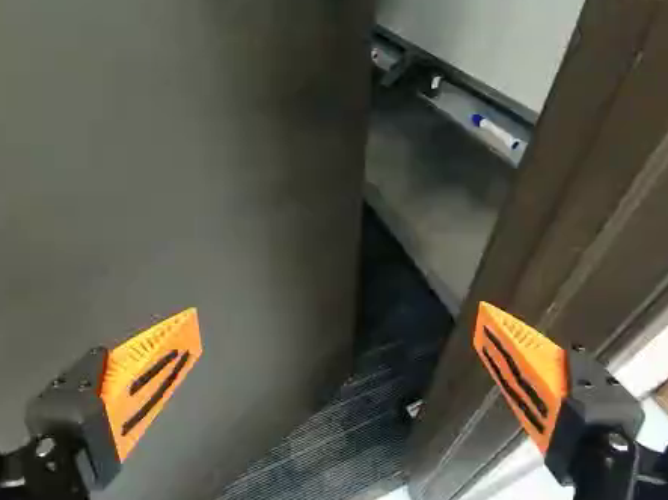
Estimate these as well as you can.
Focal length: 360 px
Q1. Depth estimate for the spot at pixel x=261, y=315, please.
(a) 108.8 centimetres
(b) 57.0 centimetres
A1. b

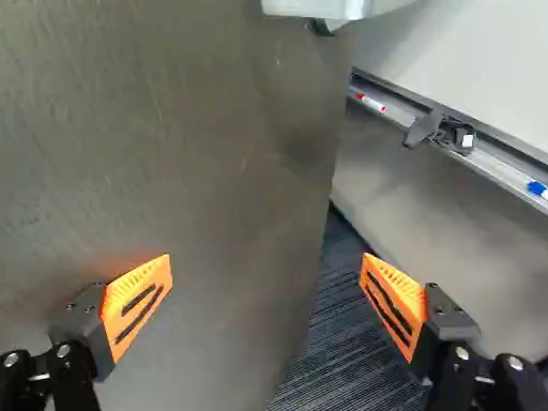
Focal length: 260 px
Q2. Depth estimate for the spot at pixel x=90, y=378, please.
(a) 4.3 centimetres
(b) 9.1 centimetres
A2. b

